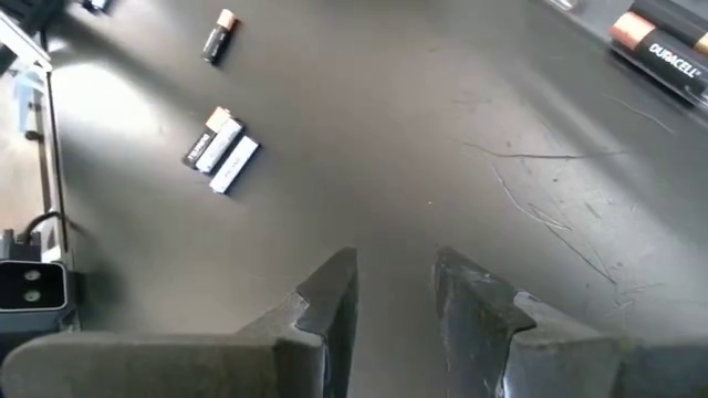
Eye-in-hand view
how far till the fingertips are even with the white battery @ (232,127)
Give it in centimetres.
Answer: 14.9
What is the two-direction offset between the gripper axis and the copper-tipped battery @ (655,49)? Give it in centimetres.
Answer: right 10.8, up 6.3
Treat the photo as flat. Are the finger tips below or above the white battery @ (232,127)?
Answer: below
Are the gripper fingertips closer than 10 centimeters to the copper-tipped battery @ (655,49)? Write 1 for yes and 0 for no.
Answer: 0
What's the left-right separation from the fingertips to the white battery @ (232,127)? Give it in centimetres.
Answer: left 9.4
